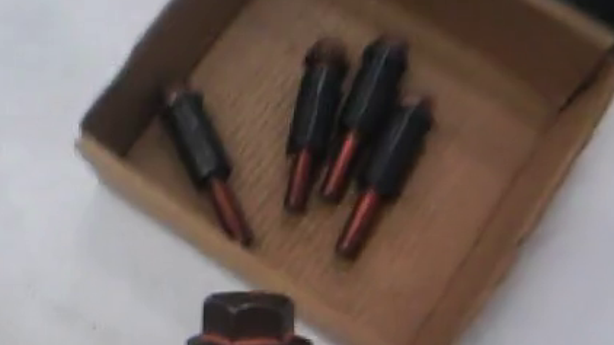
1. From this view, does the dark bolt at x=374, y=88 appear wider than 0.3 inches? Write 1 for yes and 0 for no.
1
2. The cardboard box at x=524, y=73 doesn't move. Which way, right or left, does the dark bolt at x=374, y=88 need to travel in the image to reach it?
Right.
